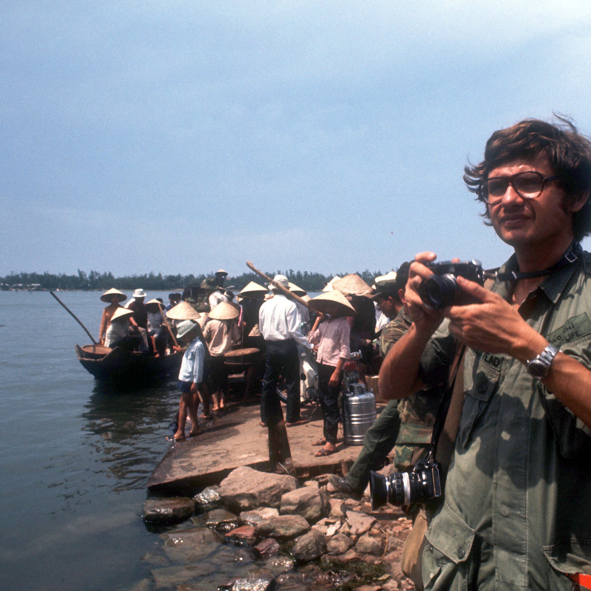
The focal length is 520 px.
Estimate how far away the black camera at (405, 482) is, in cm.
165.3
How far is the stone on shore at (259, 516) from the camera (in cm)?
527.7
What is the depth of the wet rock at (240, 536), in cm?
508.6
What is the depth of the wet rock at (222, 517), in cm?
543.4
